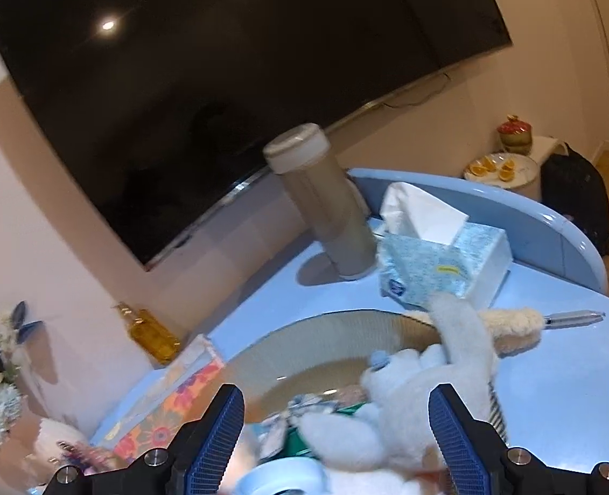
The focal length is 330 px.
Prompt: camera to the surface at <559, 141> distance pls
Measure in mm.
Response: Depth: 850 mm.

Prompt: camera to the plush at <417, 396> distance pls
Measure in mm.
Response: Depth: 169 mm.

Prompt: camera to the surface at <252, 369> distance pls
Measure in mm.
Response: Depth: 317 mm.

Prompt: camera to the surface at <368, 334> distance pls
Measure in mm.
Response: Depth: 309 mm.

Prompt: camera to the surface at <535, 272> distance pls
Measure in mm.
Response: Depth: 307 mm.

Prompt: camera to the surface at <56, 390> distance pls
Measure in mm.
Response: Depth: 439 mm.

